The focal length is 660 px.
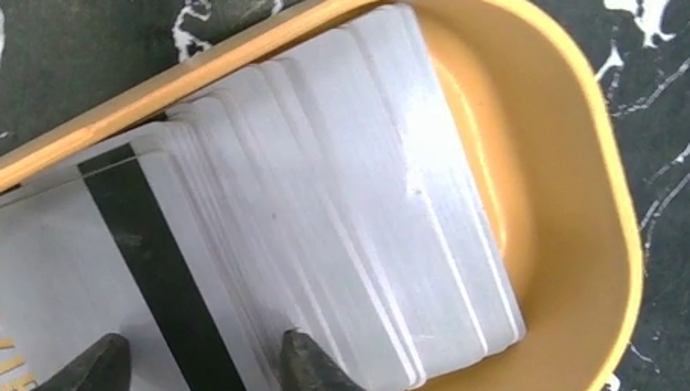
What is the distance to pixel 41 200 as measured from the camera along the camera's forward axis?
13.0cm

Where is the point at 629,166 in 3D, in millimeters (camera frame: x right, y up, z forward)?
(71, 7, 183)

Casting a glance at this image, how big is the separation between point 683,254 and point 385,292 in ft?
0.30

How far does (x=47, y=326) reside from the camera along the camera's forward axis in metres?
0.14

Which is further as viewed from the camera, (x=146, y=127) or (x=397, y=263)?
(x=397, y=263)

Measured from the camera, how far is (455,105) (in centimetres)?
15.8

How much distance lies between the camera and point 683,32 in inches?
6.97

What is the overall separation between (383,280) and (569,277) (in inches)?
1.65

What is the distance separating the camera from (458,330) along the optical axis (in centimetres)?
15.8

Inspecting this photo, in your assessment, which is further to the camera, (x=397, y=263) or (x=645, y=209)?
(x=645, y=209)

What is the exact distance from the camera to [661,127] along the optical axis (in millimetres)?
182

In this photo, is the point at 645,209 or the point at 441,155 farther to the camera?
the point at 645,209

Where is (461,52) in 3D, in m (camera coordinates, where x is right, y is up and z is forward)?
(0.024, 0.030, 0.152)

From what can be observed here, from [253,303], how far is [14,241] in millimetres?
54

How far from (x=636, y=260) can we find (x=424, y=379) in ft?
0.17

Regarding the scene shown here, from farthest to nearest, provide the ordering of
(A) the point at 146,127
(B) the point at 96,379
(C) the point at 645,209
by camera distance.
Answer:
(C) the point at 645,209 → (A) the point at 146,127 → (B) the point at 96,379

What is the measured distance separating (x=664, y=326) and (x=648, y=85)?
69mm

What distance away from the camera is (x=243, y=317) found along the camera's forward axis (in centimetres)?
14.6

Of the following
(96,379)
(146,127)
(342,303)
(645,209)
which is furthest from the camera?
(645,209)

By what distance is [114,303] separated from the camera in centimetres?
13.9

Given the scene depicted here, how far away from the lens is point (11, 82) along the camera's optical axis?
0.14 m

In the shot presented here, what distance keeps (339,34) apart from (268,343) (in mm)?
68

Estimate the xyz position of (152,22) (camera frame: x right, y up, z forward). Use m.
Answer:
(-0.042, 0.038, 0.144)
